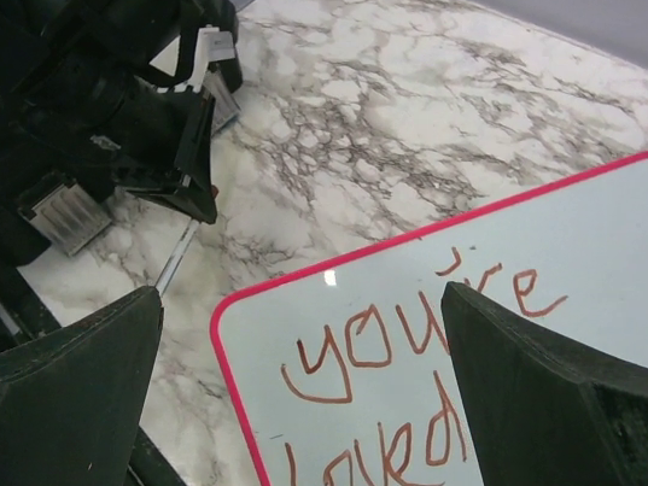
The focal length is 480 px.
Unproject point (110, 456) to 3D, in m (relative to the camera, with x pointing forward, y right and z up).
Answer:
(0.116, -0.052, -0.052)

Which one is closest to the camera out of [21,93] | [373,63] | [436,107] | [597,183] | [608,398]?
[608,398]

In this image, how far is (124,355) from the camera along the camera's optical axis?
12.4cm

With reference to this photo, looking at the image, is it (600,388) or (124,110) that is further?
(124,110)

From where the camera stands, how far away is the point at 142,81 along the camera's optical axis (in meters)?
0.355

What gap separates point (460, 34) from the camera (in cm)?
67.3

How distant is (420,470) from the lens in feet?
1.055

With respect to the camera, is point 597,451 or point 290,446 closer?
point 597,451

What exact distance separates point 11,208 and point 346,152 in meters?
0.376

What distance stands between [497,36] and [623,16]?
0.495 feet

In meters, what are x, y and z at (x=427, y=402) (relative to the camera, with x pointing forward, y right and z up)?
(0.322, 0.070, -0.108)

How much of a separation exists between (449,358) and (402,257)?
7.6 centimetres

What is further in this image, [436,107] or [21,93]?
[436,107]

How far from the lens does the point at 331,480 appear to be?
0.319 metres

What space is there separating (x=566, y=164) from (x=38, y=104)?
52.0cm

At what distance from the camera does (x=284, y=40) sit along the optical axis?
715 mm

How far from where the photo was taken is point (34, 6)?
28.1cm

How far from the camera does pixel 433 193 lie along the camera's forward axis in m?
0.541

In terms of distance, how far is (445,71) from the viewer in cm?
63.8

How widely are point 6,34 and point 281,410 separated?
275 mm

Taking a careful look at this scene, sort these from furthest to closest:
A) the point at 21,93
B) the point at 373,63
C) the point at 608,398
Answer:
1. the point at 373,63
2. the point at 21,93
3. the point at 608,398

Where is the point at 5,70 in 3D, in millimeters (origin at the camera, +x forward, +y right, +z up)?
(263, -181, 98)

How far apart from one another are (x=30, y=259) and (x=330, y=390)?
1.429 feet
